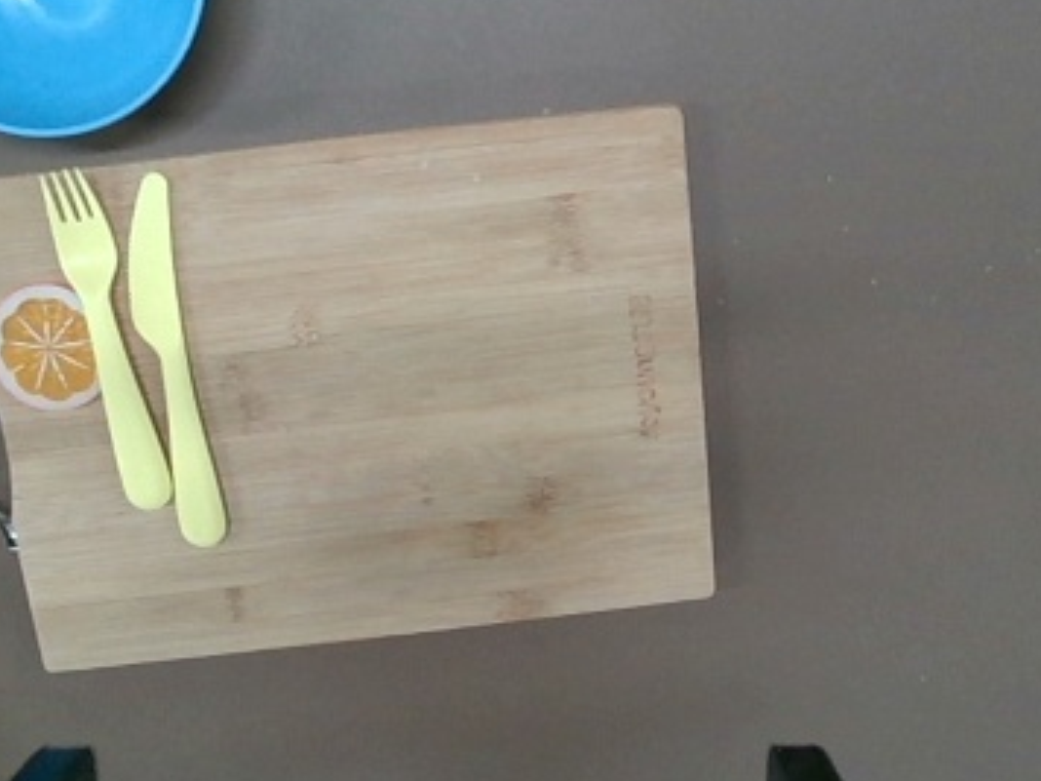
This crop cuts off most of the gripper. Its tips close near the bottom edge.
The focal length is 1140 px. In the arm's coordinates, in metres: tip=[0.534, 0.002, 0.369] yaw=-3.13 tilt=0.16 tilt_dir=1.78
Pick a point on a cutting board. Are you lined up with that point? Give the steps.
Cutting board: at (443, 323)
Spot straight below the gripper: (456, 285)
Error right in the picture ≈ -0.006 m
Error up in the picture ≈ -0.018 m
Picture right, in the arm's axes = (cos(yaw), sin(yaw)) = (cos(-3.13), sin(-3.13)) = (-1.000, -0.012)
Picture up, in the arm's axes = (-sin(yaw), cos(yaw)) = (0.012, -1.000)
Move = error right × picture right + error up × picture up = -0.006 × (-1.000, -0.012) + (-0.018) × (0.012, -1.000) = (0.006, 0.018) m
Goal = tip + move = (0.534, 0.002) + (0.006, 0.018) = (0.540, 0.020) m
Length of the move = √(0.006² + 0.018²) = 0.019 m
Lined up (within 0.02 m)? 0.019 < 0.02, so yes
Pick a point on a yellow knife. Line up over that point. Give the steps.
Yellow knife: at (150, 250)
Spot straight below the gripper: (456, 285)
Error right in the picture ≈ -0.135 m
Error up in the picture ≈ 0.021 m
Picture right, in the arm's axes = (cos(yaw), sin(yaw)) = (cos(-3.13), sin(-3.13)) = (-1.000, -0.012)
Picture up, in the arm's axes = (-sin(yaw), cos(yaw)) = (0.012, -1.000)
Move = error right × picture right + error up × picture up = -0.135 × (-1.000, -0.012) + 0.021 × (0.012, -1.000) = (0.135, -0.019) m
Goal = tip + move = (0.534, 0.002) + (0.135, -0.019) = (0.669, -0.017) m
Length of the move = √(0.135² + (-0.019)²) = 0.136 m
Lined up to begin with (within 0.02 m)? 0.136 ≥ 0.02, so no
